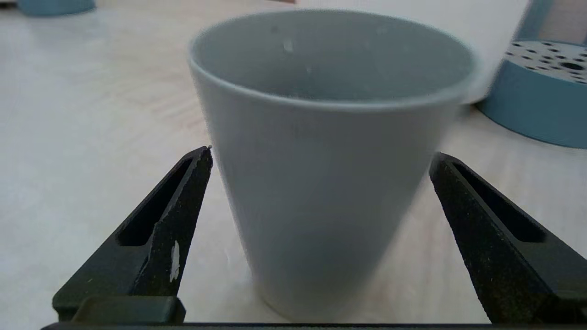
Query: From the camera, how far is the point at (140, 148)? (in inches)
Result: 9.1
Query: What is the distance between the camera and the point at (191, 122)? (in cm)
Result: 26.3
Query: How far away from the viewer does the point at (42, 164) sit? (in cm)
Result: 21.7
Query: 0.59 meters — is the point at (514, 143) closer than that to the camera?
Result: Yes
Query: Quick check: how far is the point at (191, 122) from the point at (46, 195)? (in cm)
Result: 11.6
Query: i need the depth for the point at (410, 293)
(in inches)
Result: 5.2
